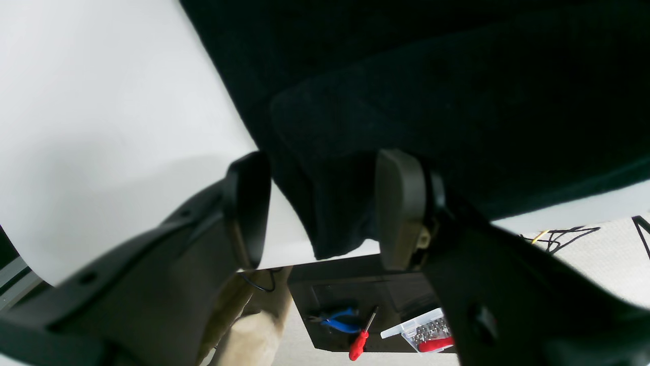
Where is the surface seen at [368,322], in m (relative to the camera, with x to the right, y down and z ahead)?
(0.080, 0.284, 0.575)

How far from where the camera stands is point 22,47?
18.3cm

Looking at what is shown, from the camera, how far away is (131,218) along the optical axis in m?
0.236

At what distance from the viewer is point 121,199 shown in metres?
0.228

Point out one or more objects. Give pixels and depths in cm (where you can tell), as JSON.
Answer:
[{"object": "clear bit box", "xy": [423, 332]}, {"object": "red screwdriver", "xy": [359, 346], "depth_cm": 61.7}]

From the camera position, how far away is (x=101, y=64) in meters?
0.175

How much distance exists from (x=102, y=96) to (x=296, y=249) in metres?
0.171

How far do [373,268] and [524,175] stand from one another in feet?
1.358

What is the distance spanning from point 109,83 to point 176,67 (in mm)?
58

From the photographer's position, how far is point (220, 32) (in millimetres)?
147

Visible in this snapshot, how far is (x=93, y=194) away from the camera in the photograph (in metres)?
0.232

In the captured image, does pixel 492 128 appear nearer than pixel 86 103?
Yes

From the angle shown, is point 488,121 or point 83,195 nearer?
point 488,121

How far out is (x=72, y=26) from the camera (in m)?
0.168

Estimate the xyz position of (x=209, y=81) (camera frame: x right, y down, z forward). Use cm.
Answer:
(-7.1, -6.2, 16.2)

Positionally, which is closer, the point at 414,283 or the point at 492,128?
the point at 492,128

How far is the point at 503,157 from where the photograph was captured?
144 mm

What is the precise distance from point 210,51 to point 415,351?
0.672 meters
